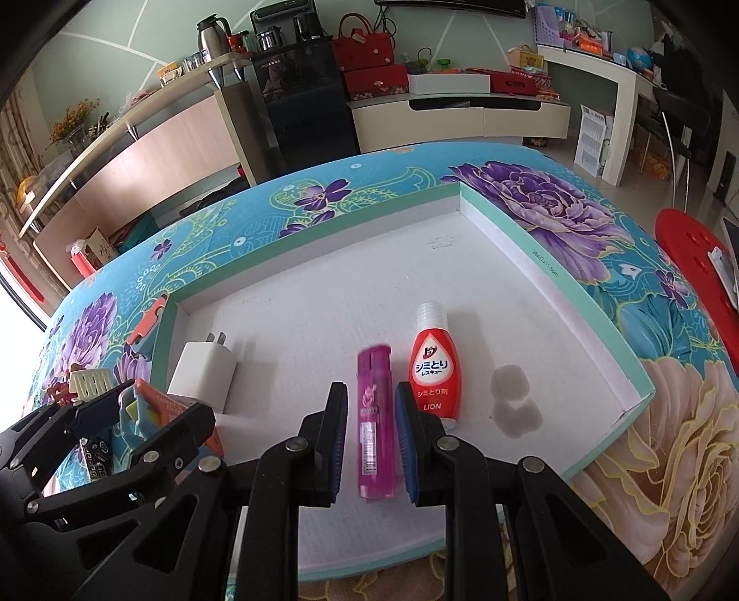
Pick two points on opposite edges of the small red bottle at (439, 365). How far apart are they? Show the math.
Real span ≈ 2.6 cm
Edge pixels: (409, 365), (459, 365)
Span in the image = 459 − 409 = 50 px
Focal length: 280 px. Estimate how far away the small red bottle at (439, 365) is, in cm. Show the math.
Depth = focal length × real span / span in the image = 280 × 2.6 / 50 = 14.6 cm
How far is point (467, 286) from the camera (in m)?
0.193
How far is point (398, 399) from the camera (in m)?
0.107
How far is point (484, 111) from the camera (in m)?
1.024
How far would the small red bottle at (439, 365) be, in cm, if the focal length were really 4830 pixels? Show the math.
Depth = focal length × real span / span in the image = 4830 × 2.6 / 50 = 251.2 cm
